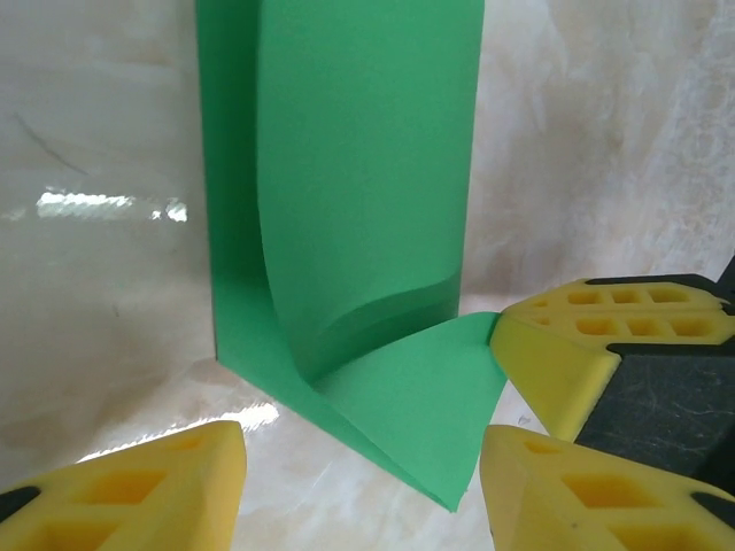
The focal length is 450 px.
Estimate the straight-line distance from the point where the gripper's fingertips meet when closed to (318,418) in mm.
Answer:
45

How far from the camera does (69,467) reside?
70 millimetres

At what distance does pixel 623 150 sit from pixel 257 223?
0.734 ft

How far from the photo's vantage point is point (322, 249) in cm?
12.1

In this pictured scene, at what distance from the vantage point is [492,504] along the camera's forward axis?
87mm

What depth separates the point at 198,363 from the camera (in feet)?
0.35

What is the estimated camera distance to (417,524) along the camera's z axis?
187 mm

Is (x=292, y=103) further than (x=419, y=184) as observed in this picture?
No

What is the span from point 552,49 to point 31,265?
0.19 meters

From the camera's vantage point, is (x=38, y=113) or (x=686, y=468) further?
(x=686, y=468)

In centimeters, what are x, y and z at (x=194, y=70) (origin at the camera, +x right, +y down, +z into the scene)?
(-3.4, -4.3, 9.3)

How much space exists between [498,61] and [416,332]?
99 mm

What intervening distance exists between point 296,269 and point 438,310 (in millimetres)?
63

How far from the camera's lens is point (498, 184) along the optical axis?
173mm

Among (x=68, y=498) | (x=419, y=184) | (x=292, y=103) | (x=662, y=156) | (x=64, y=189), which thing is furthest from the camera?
(x=662, y=156)

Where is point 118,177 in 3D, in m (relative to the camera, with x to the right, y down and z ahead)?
(-0.047, -0.020, 0.088)

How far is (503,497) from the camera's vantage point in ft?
0.27

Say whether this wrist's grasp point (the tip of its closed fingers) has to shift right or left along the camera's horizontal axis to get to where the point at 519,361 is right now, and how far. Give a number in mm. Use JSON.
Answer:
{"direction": "right", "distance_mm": 45}

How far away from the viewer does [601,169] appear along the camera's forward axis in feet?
0.76

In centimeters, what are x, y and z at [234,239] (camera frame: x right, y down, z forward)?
(-2.9, -0.9, 10.5)

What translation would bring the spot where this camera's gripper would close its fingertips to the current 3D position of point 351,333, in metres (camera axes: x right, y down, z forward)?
(-0.003, -0.018, 0.041)

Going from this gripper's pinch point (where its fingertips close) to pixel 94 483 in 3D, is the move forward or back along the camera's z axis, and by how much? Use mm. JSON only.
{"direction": "back", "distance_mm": 26}

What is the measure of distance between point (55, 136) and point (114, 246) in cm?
2.2

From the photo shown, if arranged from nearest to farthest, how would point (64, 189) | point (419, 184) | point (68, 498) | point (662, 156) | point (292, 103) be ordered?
point (68, 498) → point (64, 189) → point (292, 103) → point (419, 184) → point (662, 156)

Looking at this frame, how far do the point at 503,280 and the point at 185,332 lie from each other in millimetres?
133

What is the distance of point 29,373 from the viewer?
0.09 m

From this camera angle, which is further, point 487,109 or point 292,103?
point 487,109
